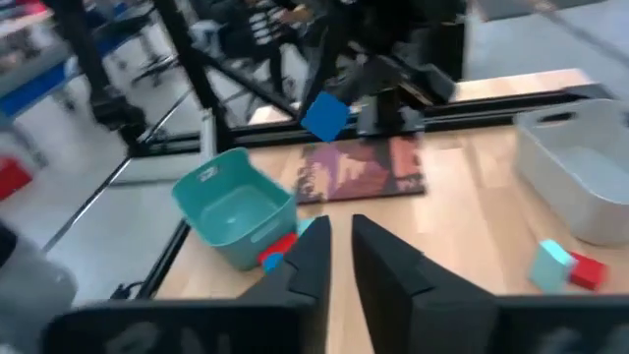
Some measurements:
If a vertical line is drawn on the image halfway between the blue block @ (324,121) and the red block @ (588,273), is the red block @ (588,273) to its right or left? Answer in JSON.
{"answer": "right"}
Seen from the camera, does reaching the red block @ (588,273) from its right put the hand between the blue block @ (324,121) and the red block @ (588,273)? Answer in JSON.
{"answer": "no"}
